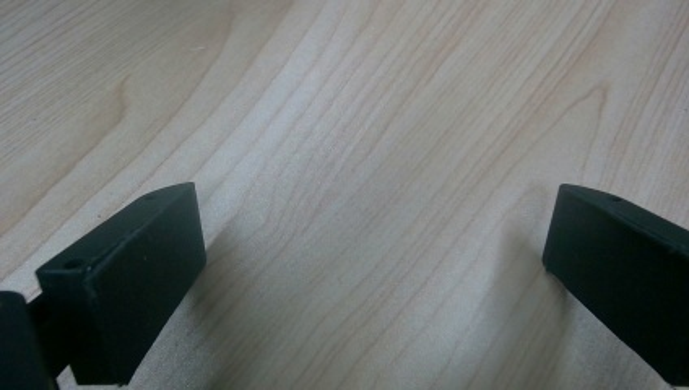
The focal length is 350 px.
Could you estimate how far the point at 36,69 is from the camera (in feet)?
0.390

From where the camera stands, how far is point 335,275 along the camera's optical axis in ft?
0.323

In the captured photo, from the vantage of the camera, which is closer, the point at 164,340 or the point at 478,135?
the point at 164,340

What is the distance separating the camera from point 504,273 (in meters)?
0.100

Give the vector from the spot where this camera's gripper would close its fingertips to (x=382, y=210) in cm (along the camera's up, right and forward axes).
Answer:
(-0.3, 0.1, -0.7)

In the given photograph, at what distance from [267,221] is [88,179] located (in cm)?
5.6

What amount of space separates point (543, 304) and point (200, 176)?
0.106 meters

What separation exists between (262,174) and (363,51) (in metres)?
0.057

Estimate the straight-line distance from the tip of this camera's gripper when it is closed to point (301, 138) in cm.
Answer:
3.1

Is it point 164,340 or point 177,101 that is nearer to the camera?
point 164,340

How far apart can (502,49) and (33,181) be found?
6.28 inches

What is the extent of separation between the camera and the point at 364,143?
112mm

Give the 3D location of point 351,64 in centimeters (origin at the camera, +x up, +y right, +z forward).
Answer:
(4.6, 0.2, 12.3)

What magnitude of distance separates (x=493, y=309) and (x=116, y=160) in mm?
119

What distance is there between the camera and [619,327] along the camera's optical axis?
71mm

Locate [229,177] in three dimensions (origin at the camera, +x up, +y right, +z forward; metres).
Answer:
(0.005, -0.035, 0.107)

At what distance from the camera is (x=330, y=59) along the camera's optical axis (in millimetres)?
123

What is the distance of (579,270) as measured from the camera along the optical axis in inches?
3.11

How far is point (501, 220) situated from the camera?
0.346ft

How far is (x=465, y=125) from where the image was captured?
0.116m

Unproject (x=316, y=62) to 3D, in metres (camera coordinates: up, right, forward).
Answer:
(0.046, -0.010, 0.122)

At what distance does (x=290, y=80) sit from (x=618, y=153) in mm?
112

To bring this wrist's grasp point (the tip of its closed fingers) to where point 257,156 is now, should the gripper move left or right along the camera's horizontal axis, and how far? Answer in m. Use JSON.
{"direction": "left", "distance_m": 0.037}

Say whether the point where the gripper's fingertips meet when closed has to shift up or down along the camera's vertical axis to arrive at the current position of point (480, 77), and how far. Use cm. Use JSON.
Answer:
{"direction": "up", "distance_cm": 4.3}
